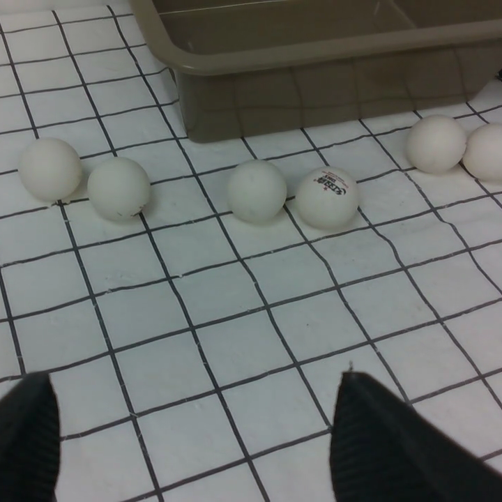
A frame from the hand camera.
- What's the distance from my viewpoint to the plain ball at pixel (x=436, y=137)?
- Looks like 446 millimeters.
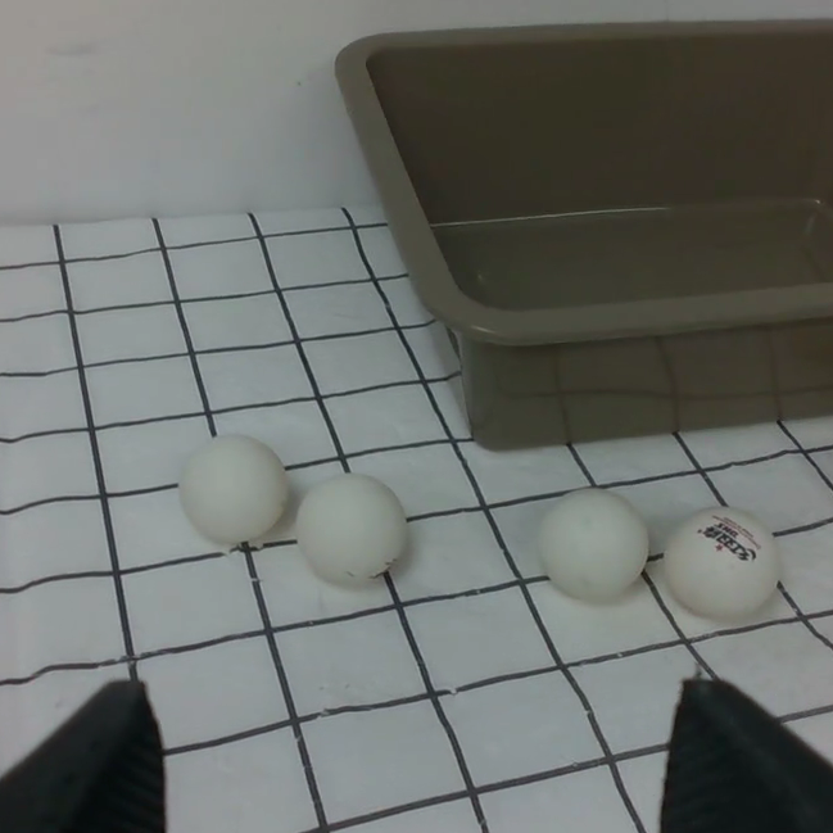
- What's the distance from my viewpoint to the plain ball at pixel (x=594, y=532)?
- Looks like 414 millimeters.
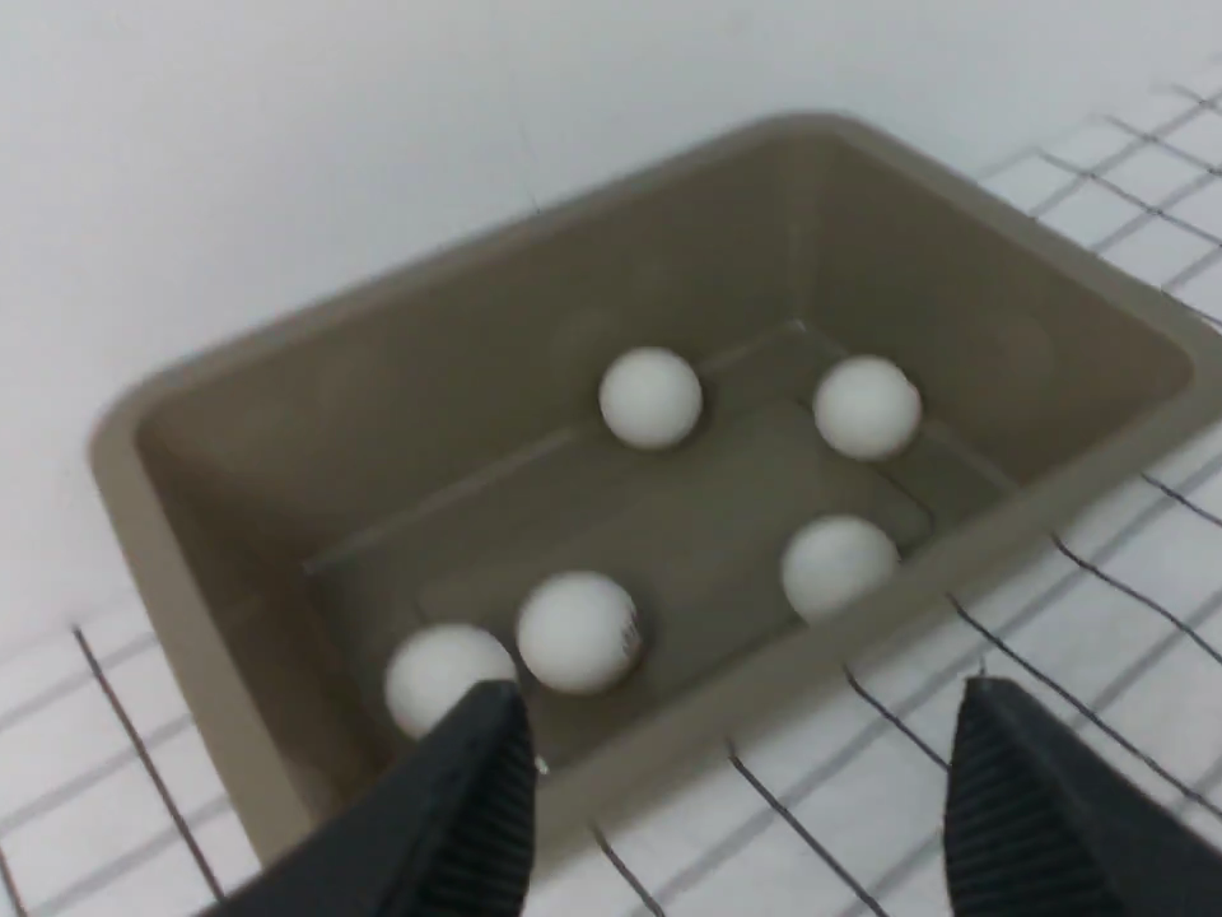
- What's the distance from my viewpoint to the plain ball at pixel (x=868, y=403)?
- Looks like 477 millimeters.
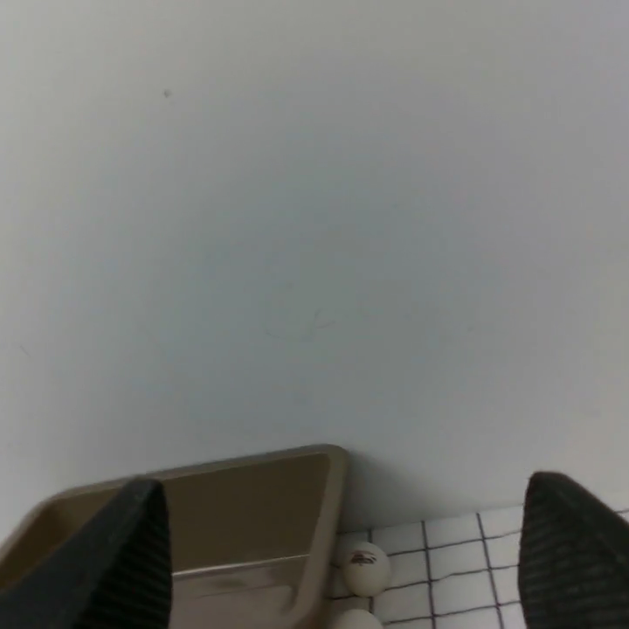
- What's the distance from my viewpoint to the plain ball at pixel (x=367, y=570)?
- Looks like 612 millimeters.
